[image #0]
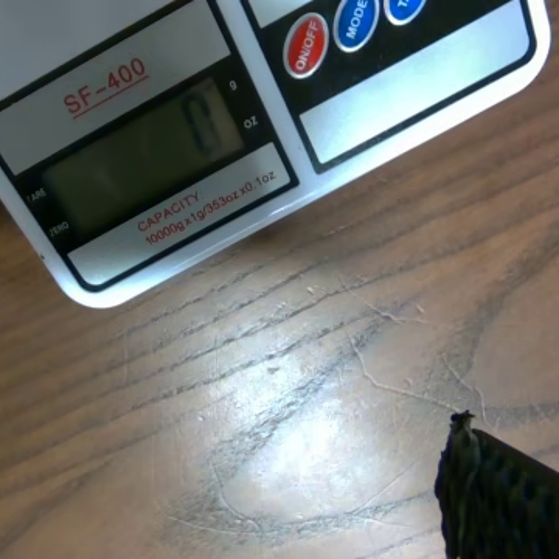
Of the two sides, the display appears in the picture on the left.
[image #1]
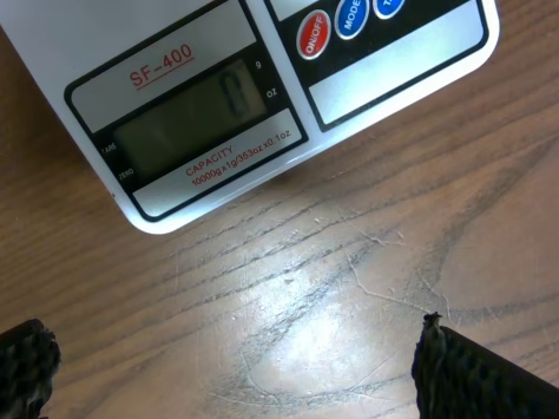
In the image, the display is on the left.
